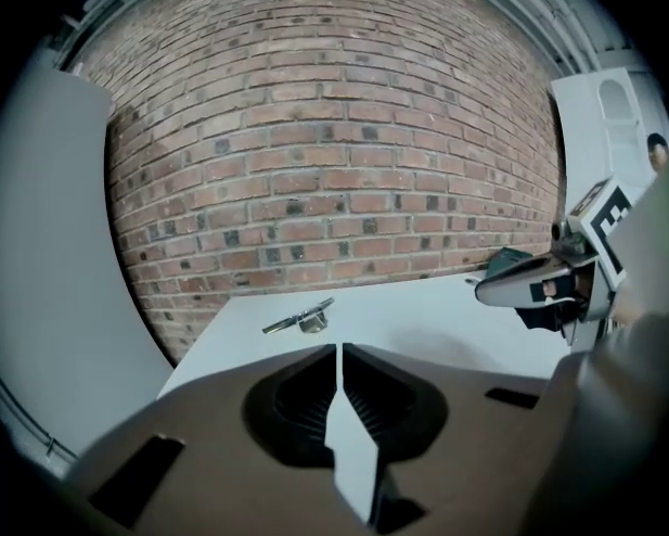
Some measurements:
Q1. is pixel (361, 284) further away than 25 cm from cam
A1. Yep.

Q2. Does the camera see pixel (282, 340) from a shorter distance than pixel (229, 229)?
A2. Yep.

Q3. What's the spatial distance between pixel (327, 262) and pixel (304, 332), in centimeters? Tell me briefly.
A3. Roughly 20.2 cm in a straight line.

Q4. quick q: pixel (260, 227) under 70 cm from the cam?
A4. Yep.

Q5. How far into the scene is pixel (310, 268), counting from the camera, in centimeters? Tell me briefly.
A5. Approximately 44.2 cm.

Q6. Tell me the distance between the camera and pixel (327, 262). (in centimeters) Tell me briefly.
A6. Looks like 44.2 cm.

Q7. What distance is there between pixel (260, 227) and pixel (282, 340), in centimeters? Answer in a sentence.
A7. It comes to 27.2 cm.

Q8. What's the depth of pixel (304, 332) in this frame, in centimeters? Answer in a sentence.
A8. The depth is 30.3 cm.

